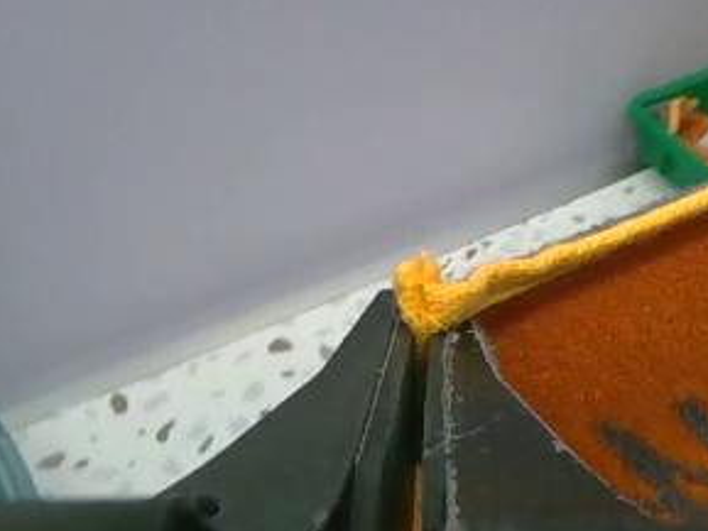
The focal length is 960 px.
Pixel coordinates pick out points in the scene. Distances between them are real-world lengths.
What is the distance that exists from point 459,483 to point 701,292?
0.312 feet

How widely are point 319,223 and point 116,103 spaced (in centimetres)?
21.9

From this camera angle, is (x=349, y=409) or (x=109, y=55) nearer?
(x=349, y=409)

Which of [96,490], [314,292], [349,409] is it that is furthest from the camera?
[314,292]

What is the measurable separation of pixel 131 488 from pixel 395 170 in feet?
1.044

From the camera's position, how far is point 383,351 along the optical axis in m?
0.117

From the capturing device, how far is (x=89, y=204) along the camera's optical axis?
69.8cm

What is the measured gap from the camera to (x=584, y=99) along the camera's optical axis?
86.4 cm

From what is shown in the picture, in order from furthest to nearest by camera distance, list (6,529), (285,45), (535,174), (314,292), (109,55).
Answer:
(535,174) → (314,292) → (285,45) → (109,55) → (6,529)

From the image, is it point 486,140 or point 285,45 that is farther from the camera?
point 486,140

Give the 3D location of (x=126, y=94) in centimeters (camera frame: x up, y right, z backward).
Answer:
(11.5, -15.0, -65.0)

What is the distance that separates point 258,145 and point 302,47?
0.086 m

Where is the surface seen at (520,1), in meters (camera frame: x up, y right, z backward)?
(0.214, 0.134, -0.746)

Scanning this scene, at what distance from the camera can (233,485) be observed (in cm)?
8.1

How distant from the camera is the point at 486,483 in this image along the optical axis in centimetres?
7.9

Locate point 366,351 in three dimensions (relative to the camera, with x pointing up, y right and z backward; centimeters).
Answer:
(-1.0, 0.2, -11.7)

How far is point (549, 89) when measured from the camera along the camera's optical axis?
834 millimetres

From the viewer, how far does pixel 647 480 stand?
16.6 centimetres

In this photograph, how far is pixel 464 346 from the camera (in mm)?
118

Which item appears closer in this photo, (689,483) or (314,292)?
(689,483)

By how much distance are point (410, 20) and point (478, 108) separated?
0.128m

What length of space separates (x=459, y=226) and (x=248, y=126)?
10.01 inches

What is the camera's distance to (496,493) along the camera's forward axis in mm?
77
